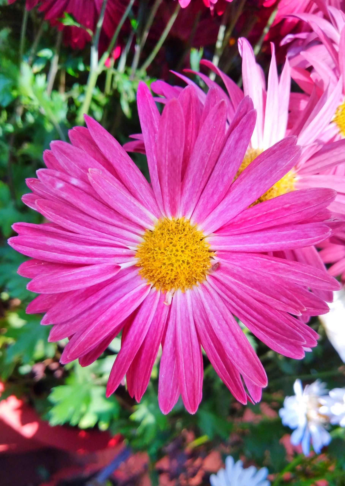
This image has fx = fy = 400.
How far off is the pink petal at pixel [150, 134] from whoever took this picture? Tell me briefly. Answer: About 8.2 cm from the camera.
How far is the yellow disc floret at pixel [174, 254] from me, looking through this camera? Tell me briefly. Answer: Depth: 10.3 cm.
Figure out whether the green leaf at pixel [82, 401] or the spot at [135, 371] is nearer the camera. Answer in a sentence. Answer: That would be the spot at [135, 371].
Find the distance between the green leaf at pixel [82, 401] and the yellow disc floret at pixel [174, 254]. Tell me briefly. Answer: Roughly 7.1 cm.
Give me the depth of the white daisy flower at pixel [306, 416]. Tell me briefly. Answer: Looks like 14.2 cm.
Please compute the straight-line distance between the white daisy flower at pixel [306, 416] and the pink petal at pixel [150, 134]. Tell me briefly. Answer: Approximately 11.6 cm.
